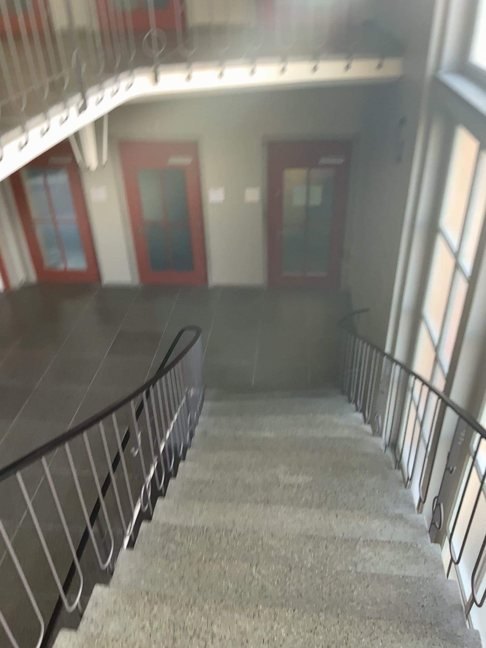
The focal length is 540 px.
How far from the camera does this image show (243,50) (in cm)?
464

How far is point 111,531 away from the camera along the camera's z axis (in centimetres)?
256

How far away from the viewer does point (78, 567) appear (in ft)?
7.31

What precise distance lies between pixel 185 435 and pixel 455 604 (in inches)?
97.6

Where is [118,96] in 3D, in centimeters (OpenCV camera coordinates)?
(-98, -178, 424)

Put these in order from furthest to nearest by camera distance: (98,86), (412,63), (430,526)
(412,63) > (98,86) > (430,526)

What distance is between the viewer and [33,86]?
3.07 m

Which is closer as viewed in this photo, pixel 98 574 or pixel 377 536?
pixel 98 574

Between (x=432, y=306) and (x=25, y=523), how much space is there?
10.7 feet

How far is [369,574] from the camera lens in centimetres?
260

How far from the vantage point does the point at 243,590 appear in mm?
2404

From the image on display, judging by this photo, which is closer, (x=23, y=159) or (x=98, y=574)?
(x=98, y=574)

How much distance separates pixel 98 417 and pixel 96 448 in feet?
0.43

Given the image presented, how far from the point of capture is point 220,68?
466 centimetres

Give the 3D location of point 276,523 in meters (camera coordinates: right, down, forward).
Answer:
(0.19, 1.17, 3.13)

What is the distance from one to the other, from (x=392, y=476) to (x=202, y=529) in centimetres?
154

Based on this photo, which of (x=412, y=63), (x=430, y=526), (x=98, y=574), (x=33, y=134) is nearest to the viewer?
(x=98, y=574)

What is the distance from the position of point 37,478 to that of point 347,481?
7.94 ft

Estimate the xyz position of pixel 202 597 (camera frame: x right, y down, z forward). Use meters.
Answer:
(-0.18, 1.19, 2.34)

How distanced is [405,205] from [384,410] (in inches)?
69.2

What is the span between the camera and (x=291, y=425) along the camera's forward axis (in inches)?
191

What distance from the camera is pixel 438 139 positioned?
418 centimetres
